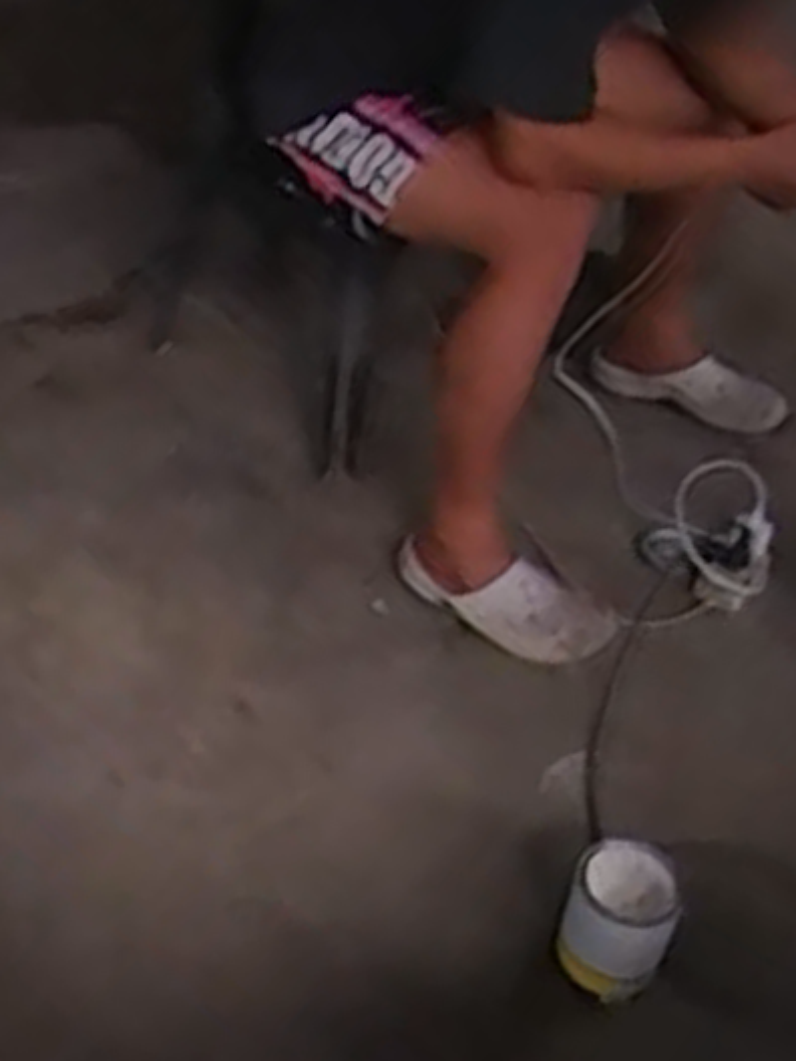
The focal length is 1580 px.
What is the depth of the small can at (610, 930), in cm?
151.0
